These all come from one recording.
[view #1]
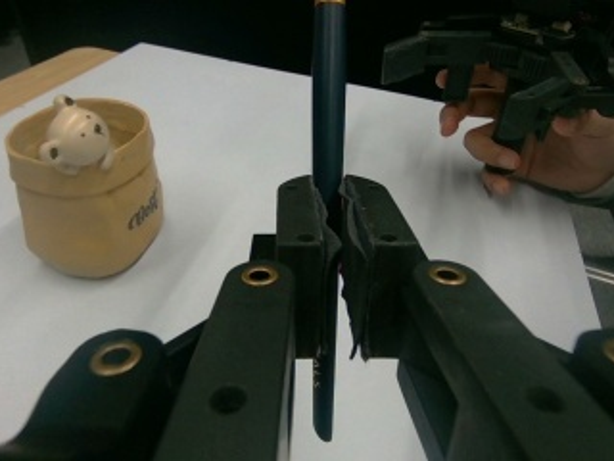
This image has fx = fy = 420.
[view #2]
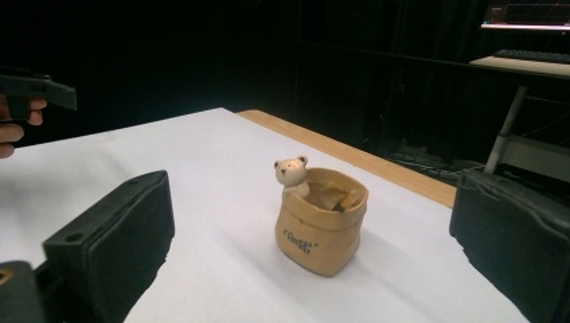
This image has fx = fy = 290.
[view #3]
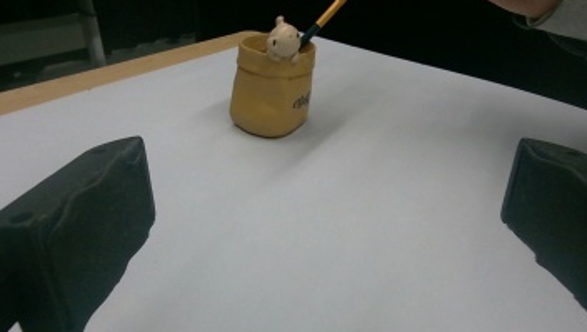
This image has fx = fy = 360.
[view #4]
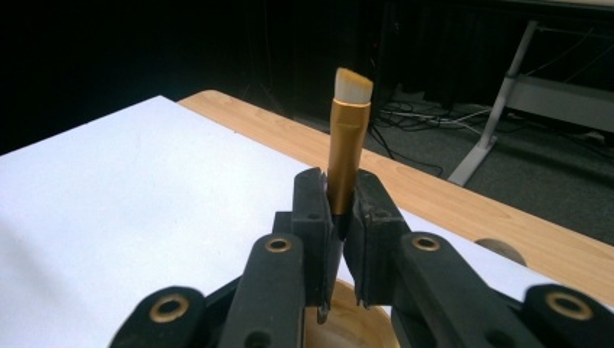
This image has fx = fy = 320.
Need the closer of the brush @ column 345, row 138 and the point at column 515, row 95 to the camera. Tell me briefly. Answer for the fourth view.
The brush @ column 345, row 138.

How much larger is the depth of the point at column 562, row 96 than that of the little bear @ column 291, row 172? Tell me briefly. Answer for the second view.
110.9 cm behind.

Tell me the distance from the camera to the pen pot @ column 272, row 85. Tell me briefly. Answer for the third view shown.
Close to 31.8 cm.

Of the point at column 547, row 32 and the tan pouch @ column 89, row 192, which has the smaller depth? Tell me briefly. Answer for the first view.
The tan pouch @ column 89, row 192 is closest.

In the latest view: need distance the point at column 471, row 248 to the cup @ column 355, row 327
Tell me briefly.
Best guess: 16.0 cm.

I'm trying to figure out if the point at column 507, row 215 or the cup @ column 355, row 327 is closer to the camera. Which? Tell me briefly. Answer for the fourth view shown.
The cup @ column 355, row 327 is nearer the lens.

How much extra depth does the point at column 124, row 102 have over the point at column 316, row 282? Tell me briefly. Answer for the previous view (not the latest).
The point at column 124, row 102 sits 16.8 cm further back.

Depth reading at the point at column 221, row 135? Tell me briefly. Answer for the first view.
Its depth is about 38.7 cm.

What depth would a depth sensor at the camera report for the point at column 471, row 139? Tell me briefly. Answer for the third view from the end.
Maybe 184.0 cm.

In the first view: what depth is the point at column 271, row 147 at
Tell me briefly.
About 37.9 cm.

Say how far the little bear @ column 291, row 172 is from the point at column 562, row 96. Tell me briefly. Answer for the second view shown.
~173.9 cm

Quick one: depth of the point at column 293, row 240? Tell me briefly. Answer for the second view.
I'd estimate 27.1 cm.

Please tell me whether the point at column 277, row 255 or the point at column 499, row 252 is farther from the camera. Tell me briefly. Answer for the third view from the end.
I think the point at column 277, row 255.

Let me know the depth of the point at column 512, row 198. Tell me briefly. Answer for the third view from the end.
Approximately 6.8 cm.

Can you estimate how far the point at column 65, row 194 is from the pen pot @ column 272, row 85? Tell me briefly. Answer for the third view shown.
It comes to 26.8 cm.

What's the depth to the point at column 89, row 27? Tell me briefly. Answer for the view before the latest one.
The point at column 89, row 27 sits about 160.5 cm away.

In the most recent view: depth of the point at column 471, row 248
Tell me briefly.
Maybe 28.7 cm.

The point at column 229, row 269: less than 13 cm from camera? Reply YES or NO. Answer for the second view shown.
NO

